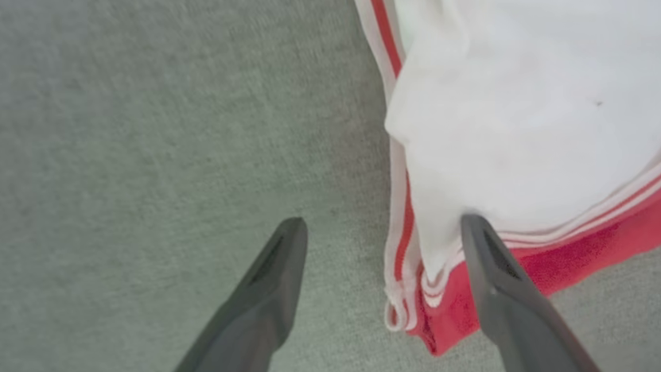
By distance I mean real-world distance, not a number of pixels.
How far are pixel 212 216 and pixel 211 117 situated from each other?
0.036 m

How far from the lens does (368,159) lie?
0.447 feet

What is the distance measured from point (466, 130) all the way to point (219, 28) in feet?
0.267

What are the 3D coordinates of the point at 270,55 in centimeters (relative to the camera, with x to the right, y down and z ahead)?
(-1.9, -4.1, 12.4)

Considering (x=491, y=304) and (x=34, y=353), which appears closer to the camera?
(x=491, y=304)

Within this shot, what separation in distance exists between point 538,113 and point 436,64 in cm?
3.7

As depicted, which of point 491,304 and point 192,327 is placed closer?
point 491,304

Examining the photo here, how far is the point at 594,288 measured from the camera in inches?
5.92

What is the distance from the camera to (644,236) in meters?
0.133

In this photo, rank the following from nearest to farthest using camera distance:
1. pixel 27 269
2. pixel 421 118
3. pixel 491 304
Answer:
pixel 491 304
pixel 421 118
pixel 27 269

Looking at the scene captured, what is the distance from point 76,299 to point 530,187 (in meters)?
0.171

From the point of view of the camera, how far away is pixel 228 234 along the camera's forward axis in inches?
5.83

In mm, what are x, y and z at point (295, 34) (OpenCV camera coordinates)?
(-11, -47, 121)

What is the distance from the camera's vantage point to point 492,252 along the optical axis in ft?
0.286

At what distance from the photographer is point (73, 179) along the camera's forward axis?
143 mm

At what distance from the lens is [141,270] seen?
15.6 centimetres

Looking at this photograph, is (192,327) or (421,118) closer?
(421,118)

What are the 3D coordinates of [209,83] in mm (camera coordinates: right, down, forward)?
(-38, -33, 128)

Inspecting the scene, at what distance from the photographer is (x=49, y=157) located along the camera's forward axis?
141mm

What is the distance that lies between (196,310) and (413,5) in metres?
0.135

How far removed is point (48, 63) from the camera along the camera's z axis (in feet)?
0.425

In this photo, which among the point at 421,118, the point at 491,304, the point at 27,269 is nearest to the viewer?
the point at 491,304

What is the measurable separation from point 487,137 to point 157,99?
0.105 m
